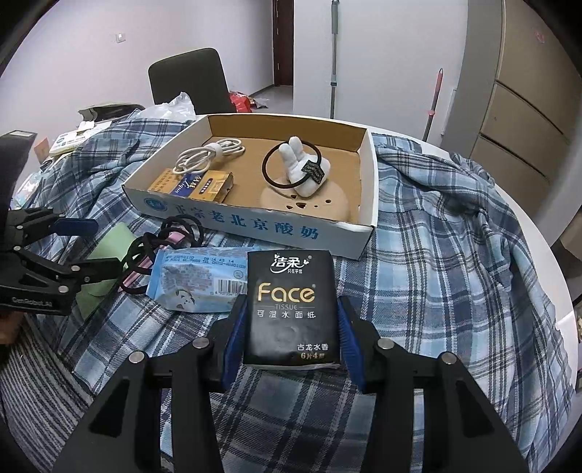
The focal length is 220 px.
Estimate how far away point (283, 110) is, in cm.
249.0
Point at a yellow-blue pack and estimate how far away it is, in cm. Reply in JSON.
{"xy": [198, 185], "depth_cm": 20.7}
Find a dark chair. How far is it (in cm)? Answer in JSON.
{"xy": [189, 79], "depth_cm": 74.7}
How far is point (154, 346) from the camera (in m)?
0.13
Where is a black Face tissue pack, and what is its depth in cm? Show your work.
Location: (291, 307)
Edges: (247, 309), (337, 307)
Apparent span = √((337 - 247)² + (309 - 307)²) = 90 px
Physical span ≈ 4.5 cm
Depth = focal length · physical span / apparent span = 220 · 4.5 / 90 = 11.0 cm
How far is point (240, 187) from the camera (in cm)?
23.2
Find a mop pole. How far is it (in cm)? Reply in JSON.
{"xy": [334, 54], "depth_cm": 88.3}
